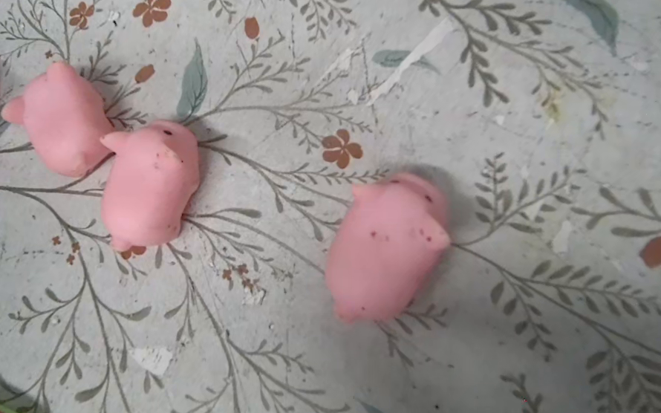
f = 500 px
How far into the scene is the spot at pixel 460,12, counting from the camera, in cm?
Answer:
~19.2 centimetres
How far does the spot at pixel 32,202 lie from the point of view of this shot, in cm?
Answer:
~19.7 centimetres
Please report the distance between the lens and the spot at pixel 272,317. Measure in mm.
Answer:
~176 millimetres
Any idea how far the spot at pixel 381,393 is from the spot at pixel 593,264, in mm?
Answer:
~76 millimetres
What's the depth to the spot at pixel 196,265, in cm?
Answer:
~18.3 centimetres
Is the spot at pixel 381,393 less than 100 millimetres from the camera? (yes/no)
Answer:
No
